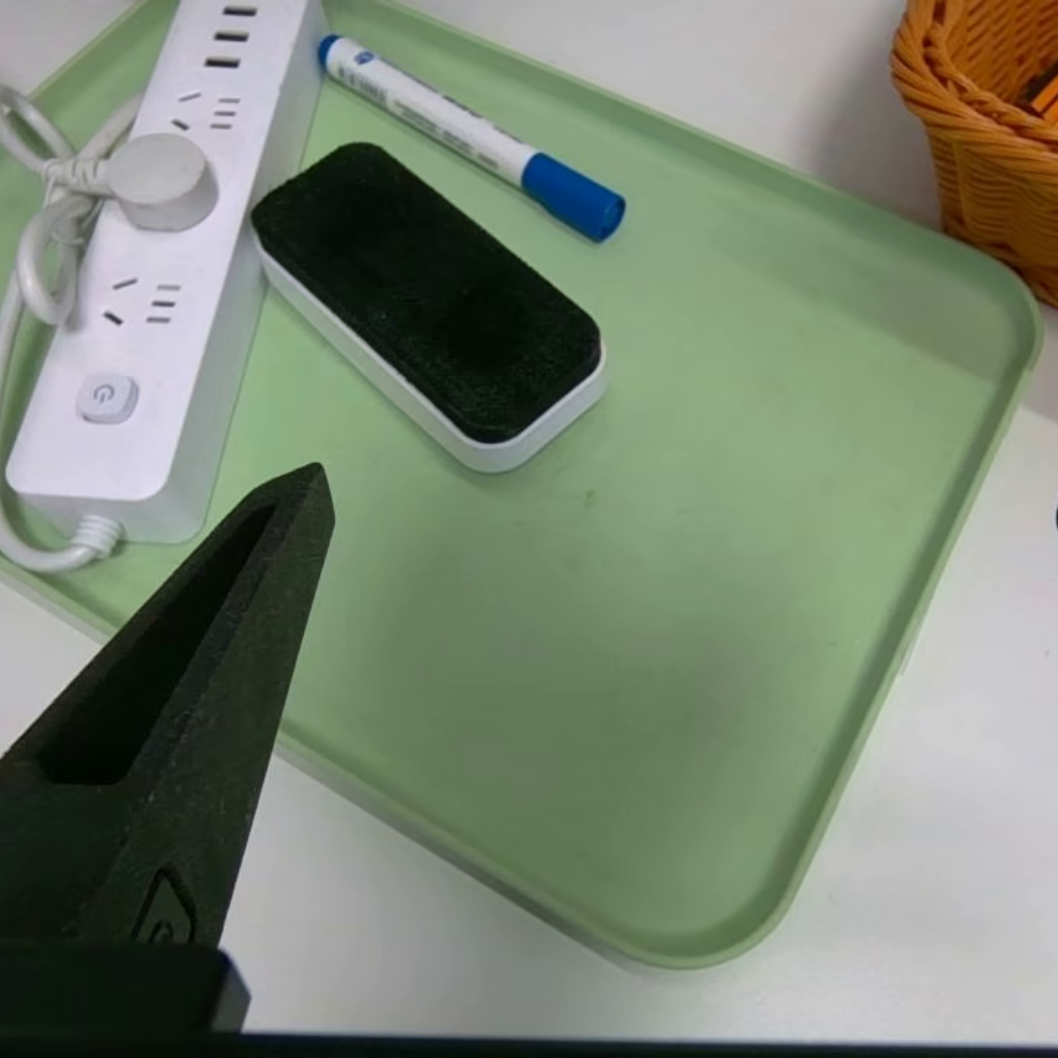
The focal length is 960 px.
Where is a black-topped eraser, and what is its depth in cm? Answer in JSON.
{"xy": [468, 340], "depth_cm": 29.5}
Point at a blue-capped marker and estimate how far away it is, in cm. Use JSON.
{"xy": [566, 193], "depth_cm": 34.5}
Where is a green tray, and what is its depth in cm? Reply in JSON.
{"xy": [612, 626], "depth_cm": 29.3}
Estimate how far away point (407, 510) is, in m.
0.308
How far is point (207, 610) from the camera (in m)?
0.095
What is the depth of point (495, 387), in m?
0.289
